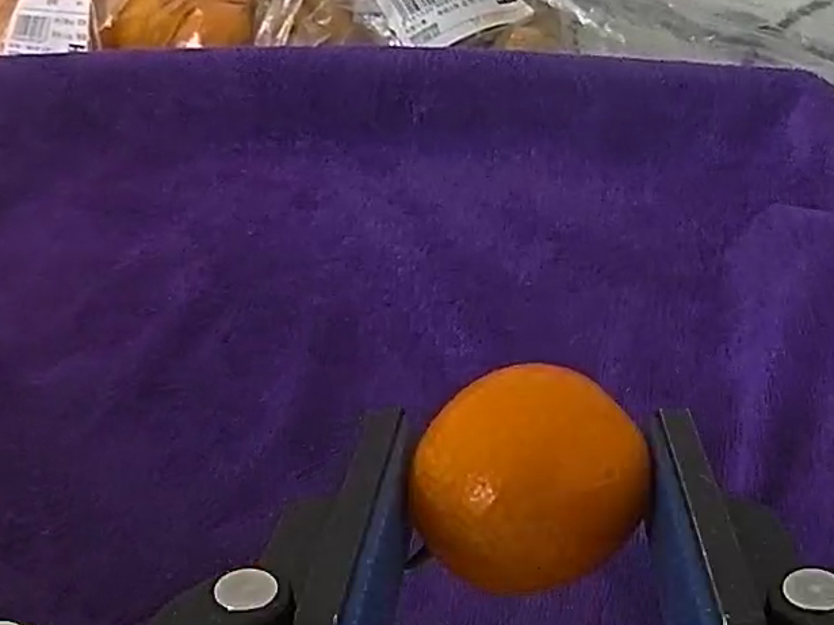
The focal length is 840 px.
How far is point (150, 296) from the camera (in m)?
0.23
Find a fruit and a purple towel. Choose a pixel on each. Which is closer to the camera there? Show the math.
Fruit: pixel (531, 474), depth: about 9.8 cm
Purple towel: pixel (50, 395), depth: about 20.8 cm
Comparison: 9.8 < 20.8
Closer: fruit
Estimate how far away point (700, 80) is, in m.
0.25
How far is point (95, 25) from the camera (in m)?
0.30
